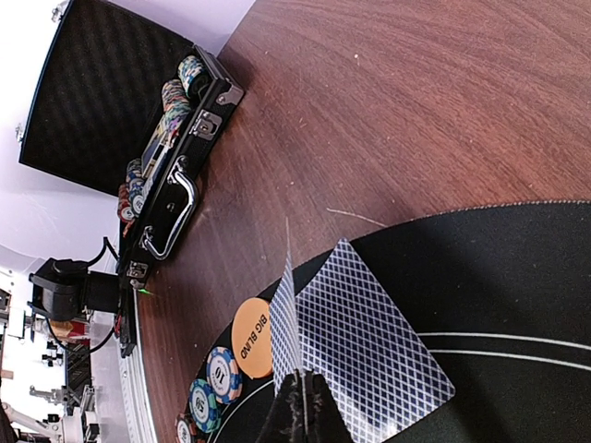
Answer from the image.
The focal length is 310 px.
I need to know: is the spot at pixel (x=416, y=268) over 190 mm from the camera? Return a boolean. False
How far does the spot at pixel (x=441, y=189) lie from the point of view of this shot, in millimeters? ~119 mm.
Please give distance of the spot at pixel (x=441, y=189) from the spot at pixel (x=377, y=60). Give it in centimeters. ~9 cm.
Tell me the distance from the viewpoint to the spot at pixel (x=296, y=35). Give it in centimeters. ~24 cm.
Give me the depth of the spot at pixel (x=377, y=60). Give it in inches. ~6 in.
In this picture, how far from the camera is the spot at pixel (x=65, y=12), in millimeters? ~281 mm.
